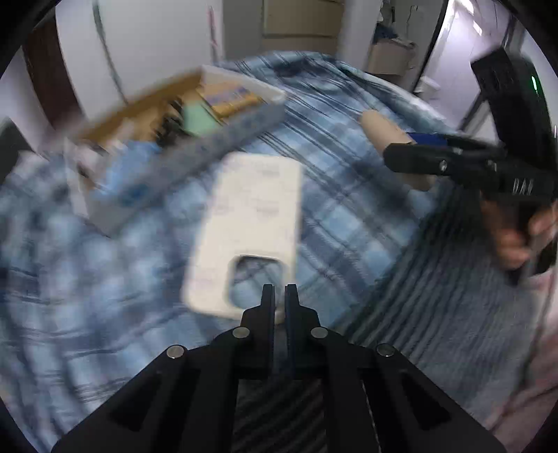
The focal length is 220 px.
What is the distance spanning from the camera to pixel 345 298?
0.473 ft

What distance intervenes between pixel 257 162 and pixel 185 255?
103mm

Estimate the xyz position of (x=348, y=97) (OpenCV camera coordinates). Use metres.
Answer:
(0.114, -0.225, 0.285)

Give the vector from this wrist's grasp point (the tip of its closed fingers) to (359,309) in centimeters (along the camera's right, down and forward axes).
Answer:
(5.9, 1.9, 1.1)

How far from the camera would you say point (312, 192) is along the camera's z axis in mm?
184

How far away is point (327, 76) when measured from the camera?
0.28 meters

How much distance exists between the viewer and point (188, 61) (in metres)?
0.31

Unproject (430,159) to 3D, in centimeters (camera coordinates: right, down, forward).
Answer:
(8.6, -4.3, 9.3)

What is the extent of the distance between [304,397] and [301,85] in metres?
0.40

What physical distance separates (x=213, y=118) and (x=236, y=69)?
18.5 cm

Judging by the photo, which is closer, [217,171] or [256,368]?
[256,368]

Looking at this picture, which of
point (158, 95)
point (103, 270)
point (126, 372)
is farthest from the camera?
point (158, 95)

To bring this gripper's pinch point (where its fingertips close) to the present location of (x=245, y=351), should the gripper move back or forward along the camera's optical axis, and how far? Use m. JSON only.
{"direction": "back", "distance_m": 0.060}

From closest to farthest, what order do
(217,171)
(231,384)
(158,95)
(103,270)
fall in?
(231,384) → (103,270) → (217,171) → (158,95)

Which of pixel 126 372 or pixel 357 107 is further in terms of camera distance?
pixel 357 107

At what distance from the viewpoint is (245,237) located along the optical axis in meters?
0.15

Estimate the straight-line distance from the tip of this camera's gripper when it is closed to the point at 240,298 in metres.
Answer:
0.03

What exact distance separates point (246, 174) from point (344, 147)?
4.89 inches

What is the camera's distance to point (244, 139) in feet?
0.68

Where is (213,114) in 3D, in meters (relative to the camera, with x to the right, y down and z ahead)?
(-0.067, -0.126, 0.190)

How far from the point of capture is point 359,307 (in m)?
0.14

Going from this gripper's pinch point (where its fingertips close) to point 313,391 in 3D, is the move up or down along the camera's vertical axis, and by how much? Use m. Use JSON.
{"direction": "down", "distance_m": 0.066}

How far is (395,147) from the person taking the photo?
0.11 m

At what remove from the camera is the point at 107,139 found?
181 millimetres

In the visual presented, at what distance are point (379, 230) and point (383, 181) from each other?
0.224 feet

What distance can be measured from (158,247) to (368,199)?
0.618 feet

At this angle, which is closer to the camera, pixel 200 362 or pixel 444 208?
pixel 200 362
